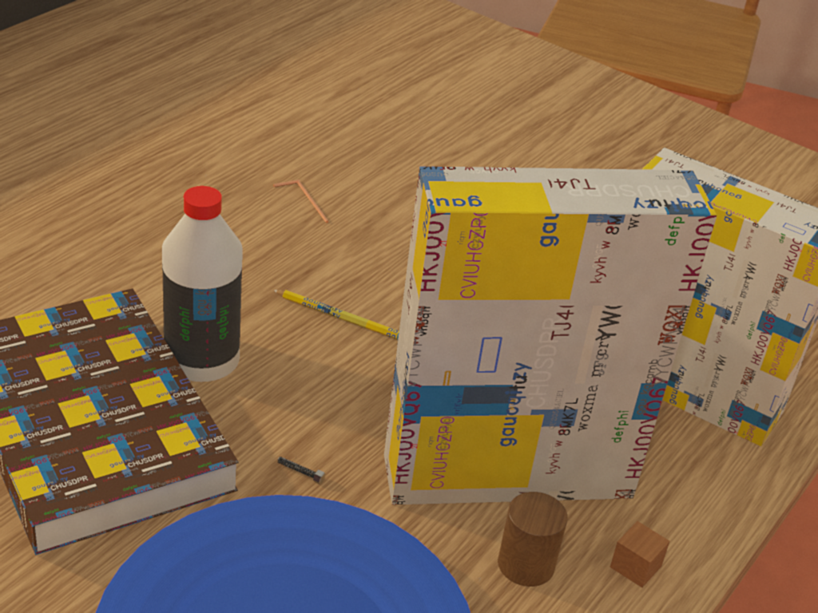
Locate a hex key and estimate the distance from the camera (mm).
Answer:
(306, 193), 1370 mm

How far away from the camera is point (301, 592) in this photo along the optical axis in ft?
3.162

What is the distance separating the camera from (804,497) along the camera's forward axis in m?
2.443

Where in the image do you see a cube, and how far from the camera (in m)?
[639, 554], 0.992 m

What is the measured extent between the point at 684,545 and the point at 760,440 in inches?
5.75

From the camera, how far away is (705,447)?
44.64 inches

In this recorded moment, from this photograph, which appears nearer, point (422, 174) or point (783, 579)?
point (422, 174)

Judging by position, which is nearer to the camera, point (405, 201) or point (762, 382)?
point (762, 382)

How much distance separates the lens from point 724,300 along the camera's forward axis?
1.088m

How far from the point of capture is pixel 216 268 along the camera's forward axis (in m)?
1.065

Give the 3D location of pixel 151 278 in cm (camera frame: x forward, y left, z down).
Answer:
(123.9, 24.0, -2.6)

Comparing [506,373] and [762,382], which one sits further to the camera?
[762,382]

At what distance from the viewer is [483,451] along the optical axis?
40.15 inches

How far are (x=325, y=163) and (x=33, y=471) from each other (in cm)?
54.7

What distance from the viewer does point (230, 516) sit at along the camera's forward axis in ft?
3.273

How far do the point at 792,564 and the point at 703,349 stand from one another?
1.325 metres

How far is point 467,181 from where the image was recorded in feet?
2.966

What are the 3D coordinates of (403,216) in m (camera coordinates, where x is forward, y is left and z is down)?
(1.360, 0.006, -0.092)

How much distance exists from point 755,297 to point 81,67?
84.6cm
